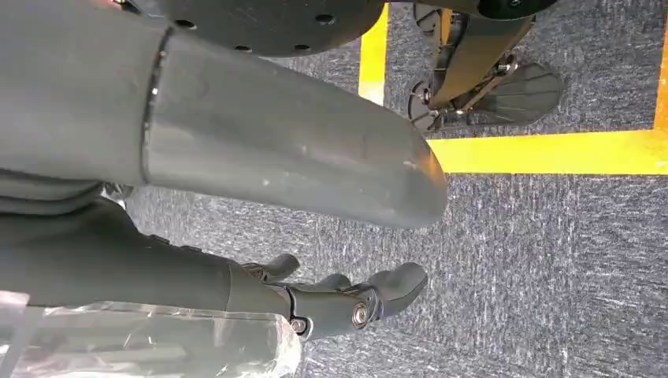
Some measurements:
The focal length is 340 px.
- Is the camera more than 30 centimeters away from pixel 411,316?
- yes
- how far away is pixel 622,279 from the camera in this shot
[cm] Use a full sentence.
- The estimated depth of pixel 622,279 from the camera is 47.6 centimeters.
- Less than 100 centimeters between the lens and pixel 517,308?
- yes
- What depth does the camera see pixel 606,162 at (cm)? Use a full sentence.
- The distance between the camera and pixel 606,162 comes out to 48.7 centimeters.
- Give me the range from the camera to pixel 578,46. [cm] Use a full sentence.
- From where the picture was taken, pixel 578,46 is about 50.9 centimeters away.
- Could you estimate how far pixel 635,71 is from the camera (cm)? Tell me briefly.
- The distance between the lens and pixel 635,71 is 47.2 centimeters.
